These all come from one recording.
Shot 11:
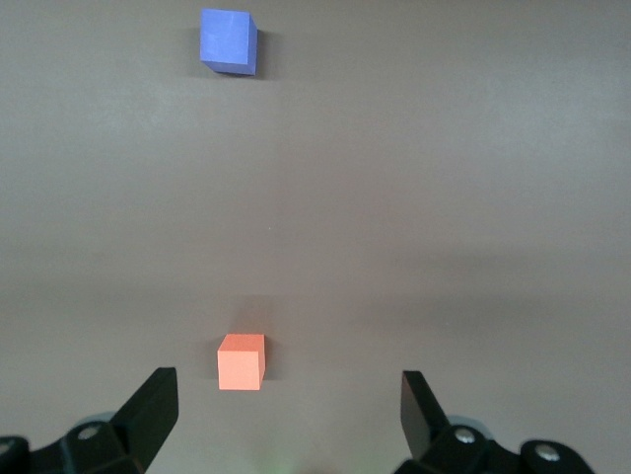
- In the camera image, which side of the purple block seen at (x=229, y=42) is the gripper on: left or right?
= right
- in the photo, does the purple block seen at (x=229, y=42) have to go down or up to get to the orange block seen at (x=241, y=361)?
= down
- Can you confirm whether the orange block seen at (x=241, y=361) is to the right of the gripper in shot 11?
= nope
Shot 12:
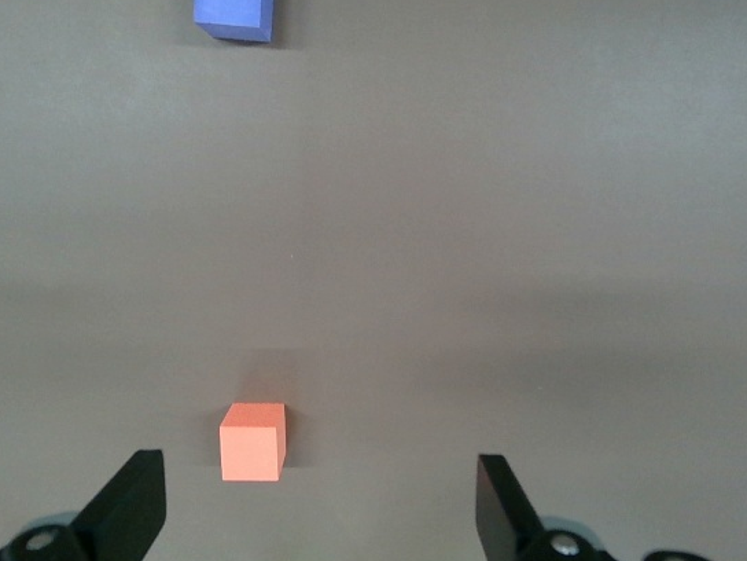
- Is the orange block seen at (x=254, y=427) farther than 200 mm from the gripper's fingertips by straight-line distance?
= yep
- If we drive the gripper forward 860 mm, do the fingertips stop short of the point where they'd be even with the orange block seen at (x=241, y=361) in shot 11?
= nope
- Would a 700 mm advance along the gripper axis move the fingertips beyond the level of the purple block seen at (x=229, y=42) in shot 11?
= yep
